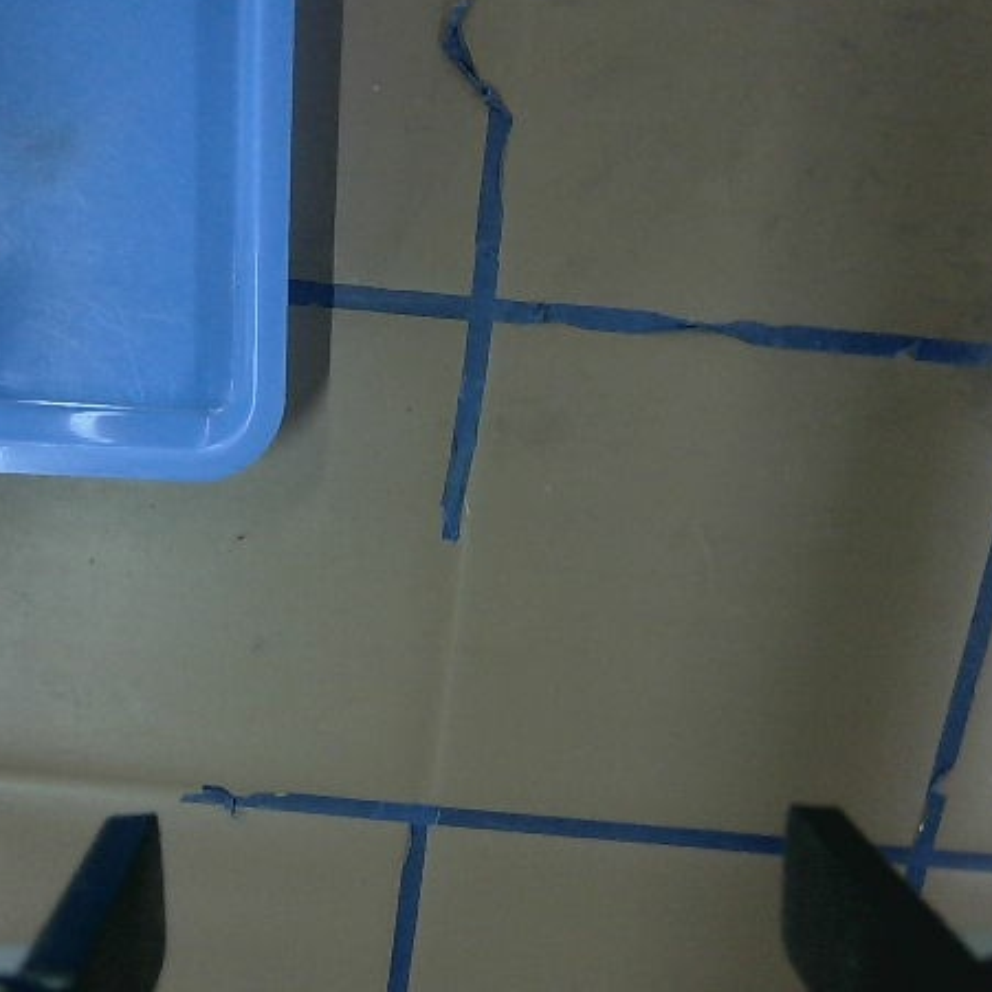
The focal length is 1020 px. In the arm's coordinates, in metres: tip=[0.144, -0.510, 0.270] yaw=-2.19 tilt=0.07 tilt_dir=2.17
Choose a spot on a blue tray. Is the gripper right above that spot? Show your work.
Blue tray: at (95, 80)
Where the gripper would land: (437, 479)
Offset right in the image ≈ -0.131 m
Offset up in the image ≈ 0.165 m
Image right, in the arm's axes = (cos(yaw), sin(yaw)) = (cos(-2.19), sin(-2.19)) = (-0.580, -0.814)
Image up, in the arm's axes = (-sin(yaw), cos(yaw)) = (0.814, -0.580)
Move = offset right × image right + offset up × image up = -0.131 × (-0.580, -0.814) + 0.165 × (0.814, -0.580) = (0.210, 0.011) m
Goal = tip + move = (0.144, -0.510) + (0.210, 0.011) = (0.354, -0.499) m
Length of the move = √(0.210² + 0.011²) = 0.210 m
Lined up (within 0.02 m)? 0.210 ≥ 0.02, so no
